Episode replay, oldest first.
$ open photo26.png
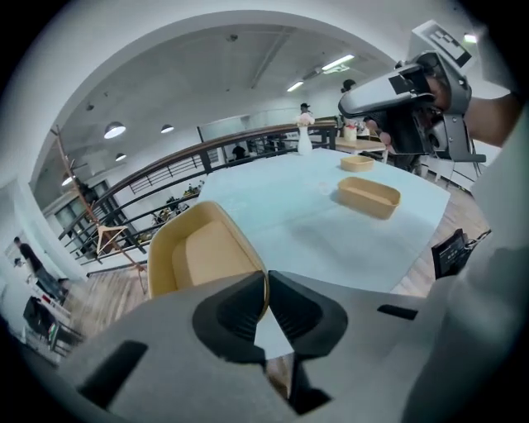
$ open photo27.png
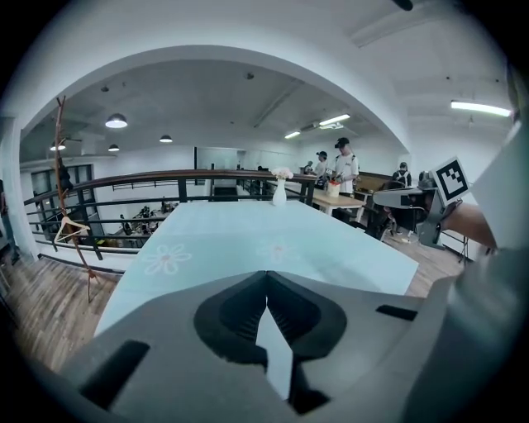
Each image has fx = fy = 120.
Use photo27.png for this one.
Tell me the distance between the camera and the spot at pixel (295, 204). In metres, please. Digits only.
1.05
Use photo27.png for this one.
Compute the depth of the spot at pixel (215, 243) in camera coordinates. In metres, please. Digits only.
0.43
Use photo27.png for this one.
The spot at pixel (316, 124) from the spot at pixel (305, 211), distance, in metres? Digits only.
4.43
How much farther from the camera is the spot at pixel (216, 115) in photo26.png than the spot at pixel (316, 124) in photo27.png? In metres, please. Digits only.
1.20
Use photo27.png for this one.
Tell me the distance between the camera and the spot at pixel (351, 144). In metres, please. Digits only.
3.99
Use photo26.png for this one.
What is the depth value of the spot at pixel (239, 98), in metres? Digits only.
4.58
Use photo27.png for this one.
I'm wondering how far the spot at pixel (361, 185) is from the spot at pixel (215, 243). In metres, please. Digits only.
4.90
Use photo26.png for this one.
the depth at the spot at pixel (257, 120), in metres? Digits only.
5.54
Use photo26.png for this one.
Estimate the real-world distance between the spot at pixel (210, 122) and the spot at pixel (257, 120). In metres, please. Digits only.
2.30
